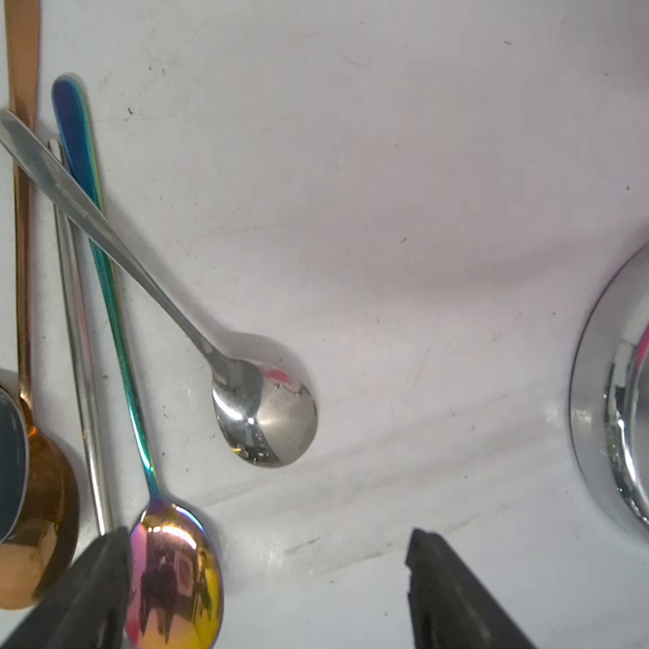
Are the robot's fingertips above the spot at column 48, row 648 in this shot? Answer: Yes.
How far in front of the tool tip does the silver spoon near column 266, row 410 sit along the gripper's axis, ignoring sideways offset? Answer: 8.2 centimetres.
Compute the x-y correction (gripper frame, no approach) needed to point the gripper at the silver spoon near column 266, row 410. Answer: Left: 0.2 centimetres, down: 3.1 centimetres.
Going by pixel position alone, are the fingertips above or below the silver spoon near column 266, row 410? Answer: Below.
